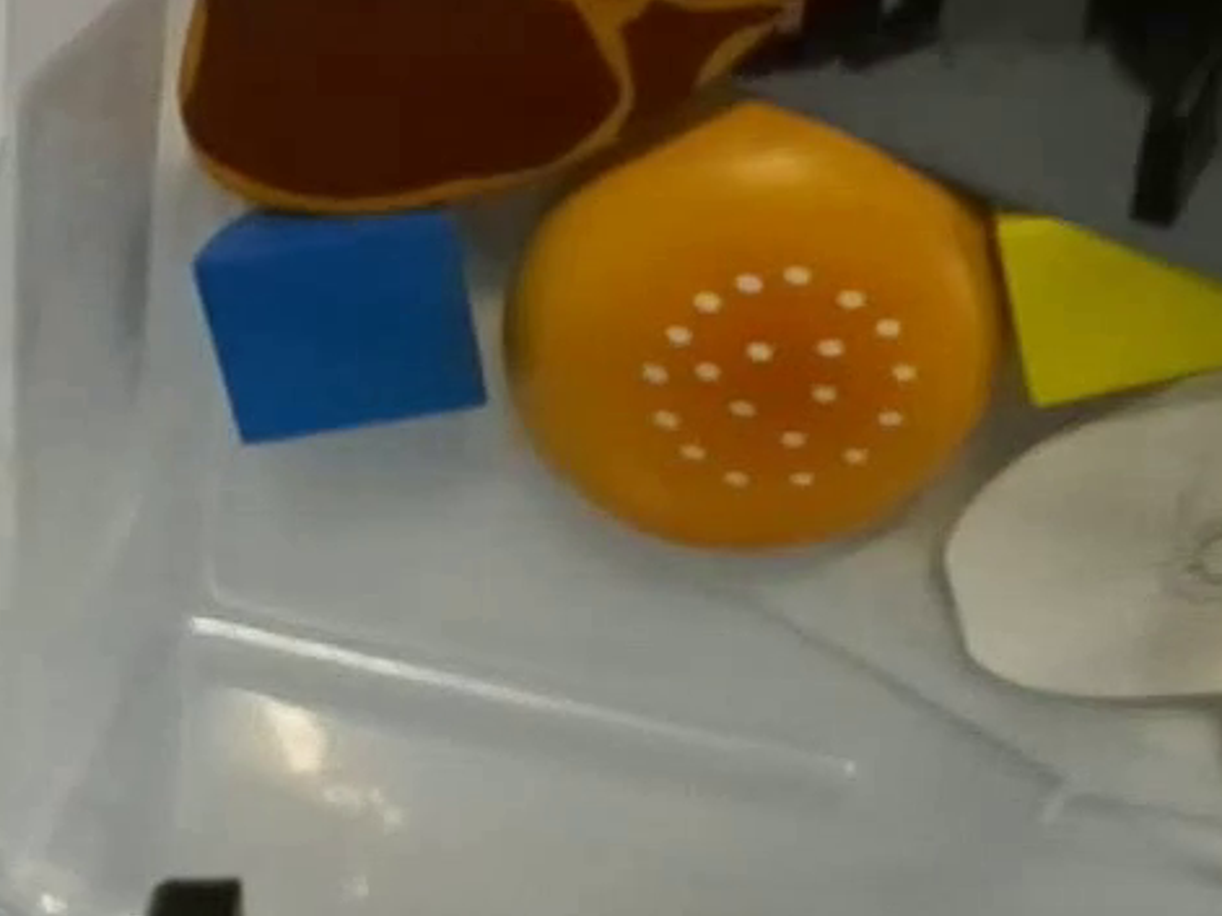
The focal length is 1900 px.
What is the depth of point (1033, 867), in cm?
35.2
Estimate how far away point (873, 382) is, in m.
0.263
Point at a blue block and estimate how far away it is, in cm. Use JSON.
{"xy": [343, 328], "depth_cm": 26.7}
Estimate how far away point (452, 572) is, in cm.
33.2
